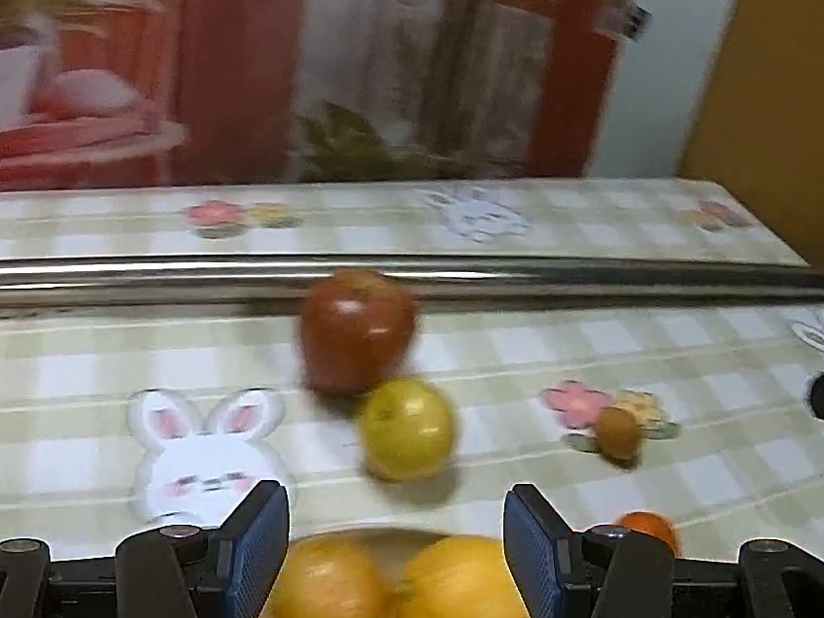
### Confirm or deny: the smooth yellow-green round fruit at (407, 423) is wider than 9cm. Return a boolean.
false

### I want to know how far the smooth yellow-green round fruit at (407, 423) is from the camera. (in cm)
32.3

